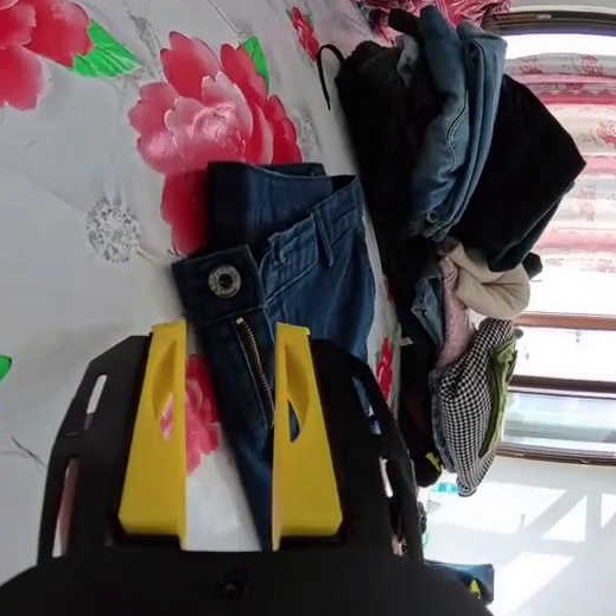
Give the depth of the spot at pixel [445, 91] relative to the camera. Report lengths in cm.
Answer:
That's 40.1 cm.
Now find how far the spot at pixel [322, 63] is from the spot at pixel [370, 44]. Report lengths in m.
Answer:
Looks like 0.124 m.
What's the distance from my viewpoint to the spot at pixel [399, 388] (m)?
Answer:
0.858 m or so.
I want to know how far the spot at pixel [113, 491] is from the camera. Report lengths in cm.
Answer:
5.6 cm, roughly.
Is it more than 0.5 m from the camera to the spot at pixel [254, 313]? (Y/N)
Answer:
N
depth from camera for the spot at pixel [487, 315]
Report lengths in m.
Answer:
Close to 0.737 m.
